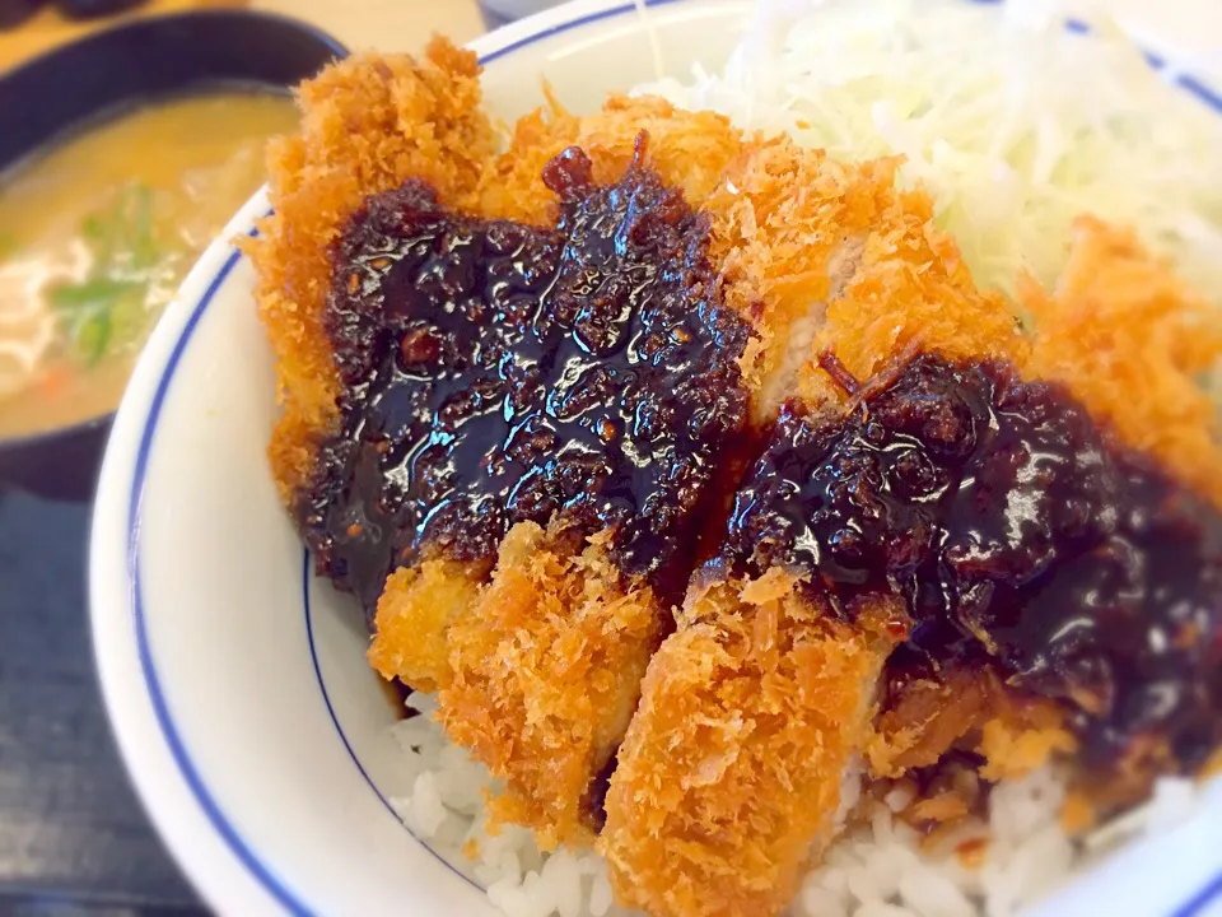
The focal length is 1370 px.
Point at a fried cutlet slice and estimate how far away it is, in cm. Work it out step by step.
Location: (526, 461)
Endpoints: (511, 813), (551, 161)
Apparent size = √((551 - 511)² + (813 - 161)²) = 653 px
True size ≈ 8.3 cm
Distance from the camera = focal length × true size / apparent size = 1370 × 8.3 / 653 = 17.4 cm
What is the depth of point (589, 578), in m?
0.17
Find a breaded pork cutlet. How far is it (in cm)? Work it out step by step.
Location: (553, 548)
Endpoints: (502, 809), (546, 115)
Apparent size = √((546 - 502)² + (809 - 115)²) = 695 px
True size ≈ 9.0 cm
Distance from the camera = focal length × true size / apparent size = 1370 × 9.0 / 695 = 17.7 cm
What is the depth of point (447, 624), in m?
0.17
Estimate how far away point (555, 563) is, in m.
0.17
